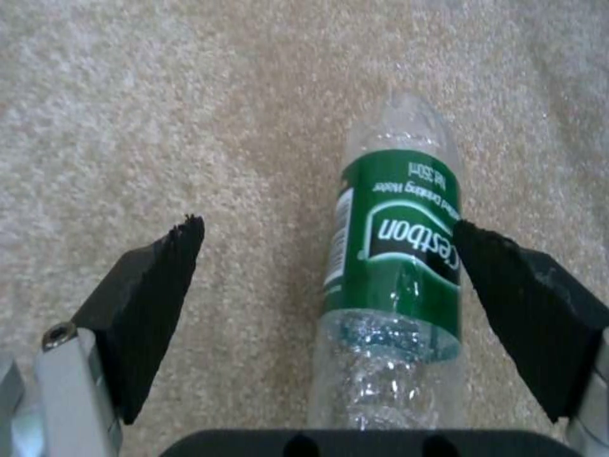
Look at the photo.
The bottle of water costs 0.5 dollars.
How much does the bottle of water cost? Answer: 0.5 dollars
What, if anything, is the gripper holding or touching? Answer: No firm grip; right finger by the bottle
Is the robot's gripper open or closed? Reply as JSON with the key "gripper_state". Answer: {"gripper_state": "open"}
Which sits in front relative to the camera, the spot at (509,416) or the spot at (551,141)? Answer: the spot at (509,416)
So how far away from us is the green label near (394,267) in this picture in cm? Answer: roughly 11.3 cm
how far past the spot at (392,181) is the spot at (269,226), depth-wise
(Unit: cm) Answer: roughly 5.1 cm
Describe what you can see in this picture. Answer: A clear plastic bottle with a green Cestbon label is between the two dark fingers of a gripper, with its lettering upside down in the view. Behind it is a speckled beige surface. The gripper's fingers have pale grey mounts at the lower left and right edges.
What is the true 3D distance from the green label near (394,267) to the spot at (190,119) in cm? Answer: roughly 14.3 cm
